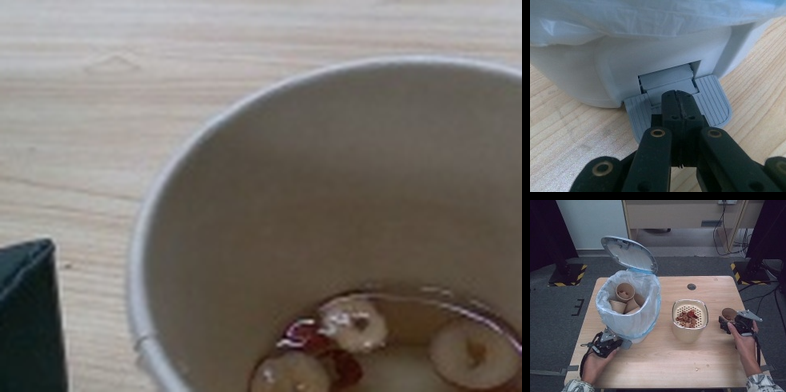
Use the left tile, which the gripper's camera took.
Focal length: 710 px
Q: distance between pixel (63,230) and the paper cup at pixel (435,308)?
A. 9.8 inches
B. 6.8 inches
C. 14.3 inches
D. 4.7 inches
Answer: D.
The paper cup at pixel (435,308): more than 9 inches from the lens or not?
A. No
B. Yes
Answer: A.
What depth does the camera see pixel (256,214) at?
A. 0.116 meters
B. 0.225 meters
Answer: A.
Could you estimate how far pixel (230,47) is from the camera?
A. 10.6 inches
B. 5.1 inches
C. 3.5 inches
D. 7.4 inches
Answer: A.
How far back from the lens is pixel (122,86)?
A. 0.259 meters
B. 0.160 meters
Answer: A.
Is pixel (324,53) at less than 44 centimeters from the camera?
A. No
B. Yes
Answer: B.
